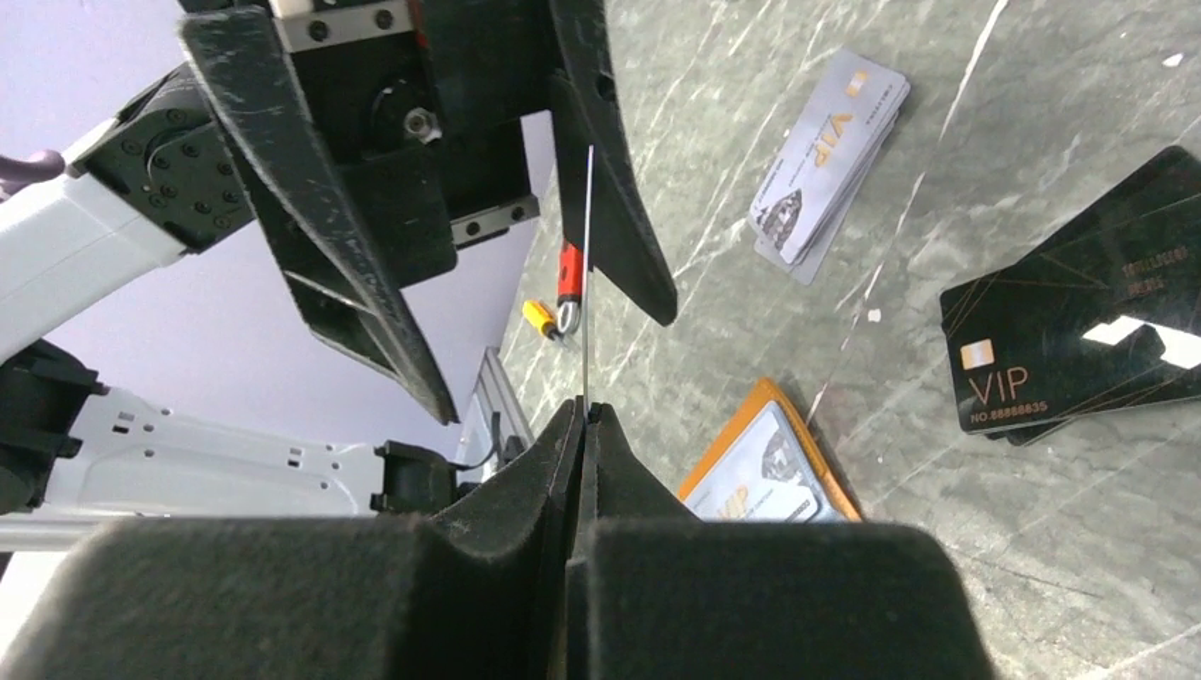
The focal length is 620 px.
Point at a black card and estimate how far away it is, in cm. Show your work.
Position in the image: (1074, 340)
Endpoints: (1069, 242), (1099, 410)
Span in the image = √((1099 − 1069)² + (410 − 242)²) = 171 px
Physical span ≈ 5.3 cm
Depth = focal length × physical span ÷ span in the image = 620 × 5.3 ÷ 171 = 19.2 cm
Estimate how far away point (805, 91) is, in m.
0.328
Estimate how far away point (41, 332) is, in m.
0.308
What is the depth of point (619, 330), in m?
0.479
